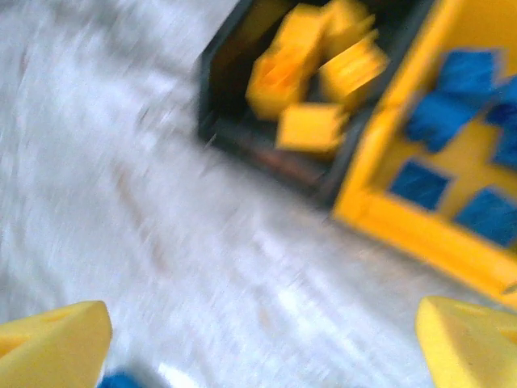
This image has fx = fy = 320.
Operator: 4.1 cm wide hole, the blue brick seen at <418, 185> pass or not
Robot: yes
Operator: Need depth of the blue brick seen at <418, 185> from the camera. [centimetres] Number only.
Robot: 20.7
